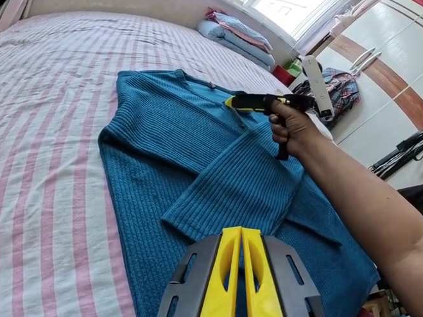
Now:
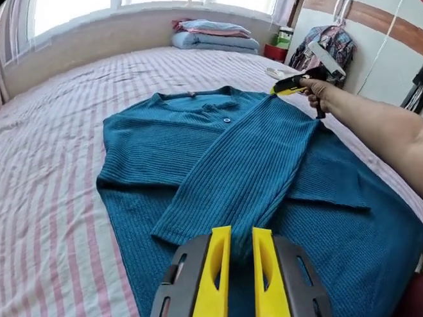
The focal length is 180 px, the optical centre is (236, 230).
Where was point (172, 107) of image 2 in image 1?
[193, 90]
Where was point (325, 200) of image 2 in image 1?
[312, 229]
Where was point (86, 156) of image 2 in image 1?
[90, 100]
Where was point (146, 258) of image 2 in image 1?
[150, 241]
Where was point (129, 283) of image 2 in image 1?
[126, 266]
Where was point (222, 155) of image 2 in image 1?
[237, 158]
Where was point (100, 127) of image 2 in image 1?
[112, 77]
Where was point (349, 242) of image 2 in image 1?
[324, 269]
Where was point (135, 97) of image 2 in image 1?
[155, 63]
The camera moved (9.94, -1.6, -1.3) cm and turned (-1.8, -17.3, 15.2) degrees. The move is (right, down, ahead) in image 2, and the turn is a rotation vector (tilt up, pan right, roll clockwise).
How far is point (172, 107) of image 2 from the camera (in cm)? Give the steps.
Same point in image 1: (193, 90)
Lens distortion: too large to triangulate
Depth ≈ 48.4 cm
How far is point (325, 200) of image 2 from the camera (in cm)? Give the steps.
Same point in image 1: (312, 229)
Lens distortion: too large to triangulate
Depth ≈ 35.7 cm
